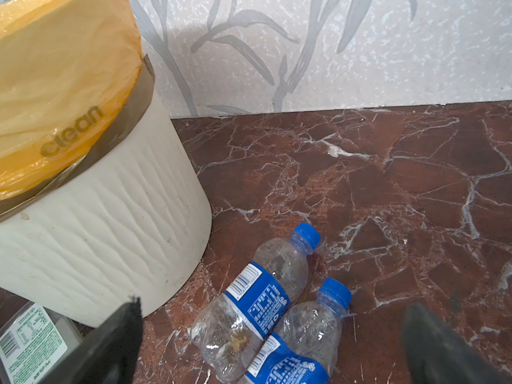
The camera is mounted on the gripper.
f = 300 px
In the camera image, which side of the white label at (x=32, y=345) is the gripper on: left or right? right
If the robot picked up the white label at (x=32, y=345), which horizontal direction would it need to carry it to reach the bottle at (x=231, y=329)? right
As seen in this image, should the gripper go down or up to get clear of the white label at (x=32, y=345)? up
